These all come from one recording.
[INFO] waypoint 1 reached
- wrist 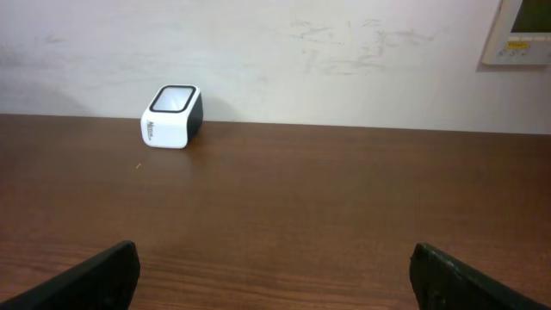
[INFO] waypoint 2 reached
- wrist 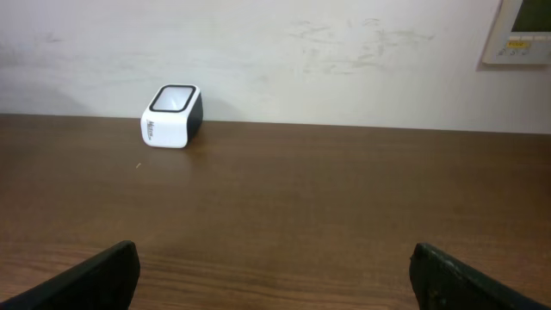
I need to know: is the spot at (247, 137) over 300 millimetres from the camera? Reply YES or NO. YES
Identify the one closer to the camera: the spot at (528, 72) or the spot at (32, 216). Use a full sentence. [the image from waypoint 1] The spot at (528, 72) and the spot at (32, 216) differ in depth, and the closer of them is the spot at (32, 216).
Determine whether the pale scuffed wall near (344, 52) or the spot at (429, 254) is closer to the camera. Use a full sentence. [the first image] Of the pale scuffed wall near (344, 52) and the spot at (429, 254), the camera is closer to the spot at (429, 254).
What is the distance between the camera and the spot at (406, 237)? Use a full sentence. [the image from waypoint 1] The distance between the lens and the spot at (406, 237) is 329 millimetres.
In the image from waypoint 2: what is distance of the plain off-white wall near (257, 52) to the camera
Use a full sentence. From where the picture was taken, the plain off-white wall near (257, 52) is about 566 millimetres away.
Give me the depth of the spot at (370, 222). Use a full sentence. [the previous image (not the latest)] Looking through the camera, the spot at (370, 222) is about 352 millimetres away.
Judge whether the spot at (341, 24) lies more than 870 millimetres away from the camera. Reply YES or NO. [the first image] NO
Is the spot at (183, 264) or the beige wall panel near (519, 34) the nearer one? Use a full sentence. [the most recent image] Comparing how far the spot at (183, 264) and the beige wall panel near (519, 34) are from the camera, the nearer is the spot at (183, 264).
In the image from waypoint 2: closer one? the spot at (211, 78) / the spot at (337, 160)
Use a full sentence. Weighing the spot at (211, 78) against the spot at (337, 160) for camera distance, the nearer is the spot at (337, 160).
